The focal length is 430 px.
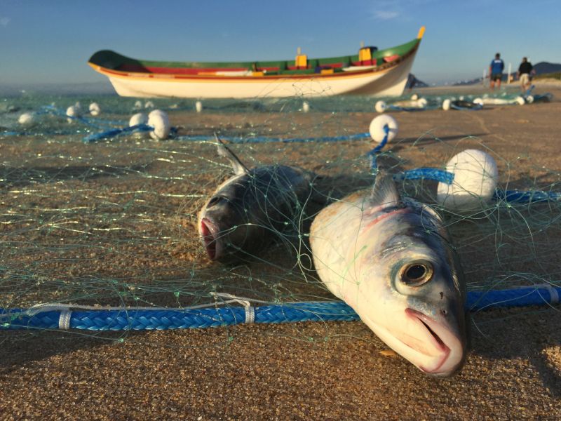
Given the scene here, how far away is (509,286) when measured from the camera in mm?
2641

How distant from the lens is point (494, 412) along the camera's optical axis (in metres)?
1.68

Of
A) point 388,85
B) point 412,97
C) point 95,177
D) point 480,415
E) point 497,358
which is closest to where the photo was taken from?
point 480,415

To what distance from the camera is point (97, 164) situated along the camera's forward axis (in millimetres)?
5438

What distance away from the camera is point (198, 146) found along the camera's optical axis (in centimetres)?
690

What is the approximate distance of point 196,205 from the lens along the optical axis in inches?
145

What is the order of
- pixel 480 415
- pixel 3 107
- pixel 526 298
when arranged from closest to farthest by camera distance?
pixel 480 415 → pixel 526 298 → pixel 3 107

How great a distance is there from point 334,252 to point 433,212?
583 mm

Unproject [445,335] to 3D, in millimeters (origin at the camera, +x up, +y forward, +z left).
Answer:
(-448, 1542, -592)

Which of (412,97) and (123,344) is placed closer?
(123,344)

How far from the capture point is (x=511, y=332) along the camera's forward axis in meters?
2.18

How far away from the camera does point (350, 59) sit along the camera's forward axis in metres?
27.4

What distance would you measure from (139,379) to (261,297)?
896 mm

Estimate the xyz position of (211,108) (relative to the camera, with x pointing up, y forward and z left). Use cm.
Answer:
(364, 1537, 247)

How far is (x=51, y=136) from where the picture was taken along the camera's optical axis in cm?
784

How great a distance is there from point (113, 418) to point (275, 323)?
0.92 m

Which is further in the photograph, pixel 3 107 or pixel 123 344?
pixel 3 107

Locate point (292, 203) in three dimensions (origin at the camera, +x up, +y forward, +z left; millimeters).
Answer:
(53, 3436, -98)

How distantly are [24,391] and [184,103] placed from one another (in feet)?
58.7

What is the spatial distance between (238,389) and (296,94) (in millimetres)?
3141

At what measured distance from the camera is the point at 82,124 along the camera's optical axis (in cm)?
978

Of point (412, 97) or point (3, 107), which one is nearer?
point (3, 107)

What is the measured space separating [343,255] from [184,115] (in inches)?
494
